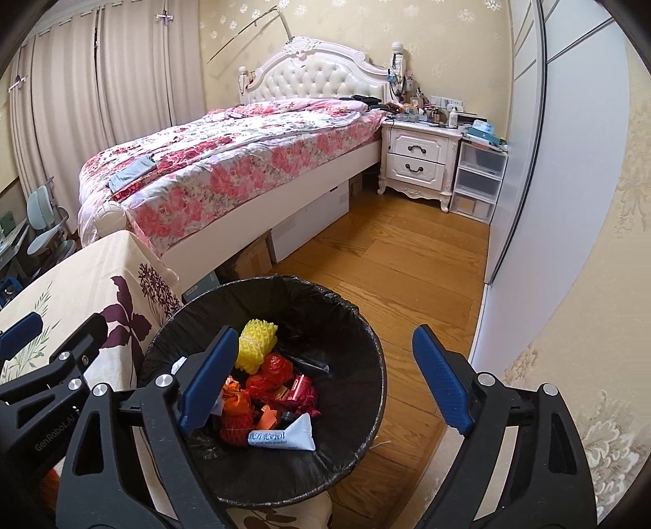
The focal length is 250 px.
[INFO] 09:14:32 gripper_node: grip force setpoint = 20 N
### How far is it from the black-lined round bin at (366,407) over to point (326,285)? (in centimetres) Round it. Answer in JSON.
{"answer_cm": 90}

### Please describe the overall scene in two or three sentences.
The photo shows a bedroom with a wooden floor, patterned wallpaper and a white bed covered in pink and white floral bedding. A white nightstand and a small set of translucent drawers stand beside the bed, and long pale curtains hang on the left. In the foreground, black gripper jaws with blue pads are positioned around a round bin with a black liner that holds various small, colourful items.

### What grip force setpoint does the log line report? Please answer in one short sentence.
The reported grip force setpoint is 20 N.

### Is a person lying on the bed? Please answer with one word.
No

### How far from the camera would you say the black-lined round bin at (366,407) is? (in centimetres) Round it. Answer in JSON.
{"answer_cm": 20}

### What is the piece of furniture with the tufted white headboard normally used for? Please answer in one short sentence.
It is normally used for sleeping and resting.

